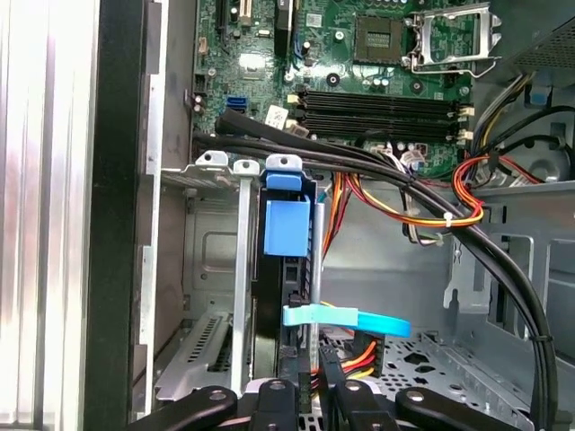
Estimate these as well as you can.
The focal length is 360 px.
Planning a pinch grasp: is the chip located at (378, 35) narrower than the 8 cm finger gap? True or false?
true

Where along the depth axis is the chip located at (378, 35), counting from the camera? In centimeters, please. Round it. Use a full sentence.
The range from the camera to the chip located at (378, 35) is 31 cm.

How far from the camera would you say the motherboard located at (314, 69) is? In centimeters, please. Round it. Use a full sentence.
From where the picture was taken, the motherboard located at (314, 69) is about 31 cm away.

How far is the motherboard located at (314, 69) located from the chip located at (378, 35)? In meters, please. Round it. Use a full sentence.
Taking depth into account, the motherboard located at (314, 69) and the chip located at (378, 35) are 0.06 m apart.

